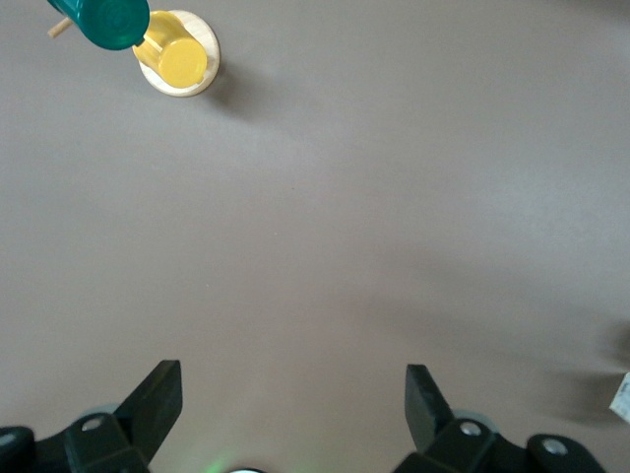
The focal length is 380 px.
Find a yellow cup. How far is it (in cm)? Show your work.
Pixel: (169, 49)
Edges: (155, 71), (187, 32)
Size in pixels = √((187 - 155)² + (71 - 32)²) = 50 px
True size ≈ 6.3 cm
Distance from the camera = focal length · true size / size in pixels = 380 · 6.3 / 50 = 47.9 cm
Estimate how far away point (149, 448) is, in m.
0.121
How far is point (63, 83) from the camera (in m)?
0.637
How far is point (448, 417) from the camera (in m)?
0.116
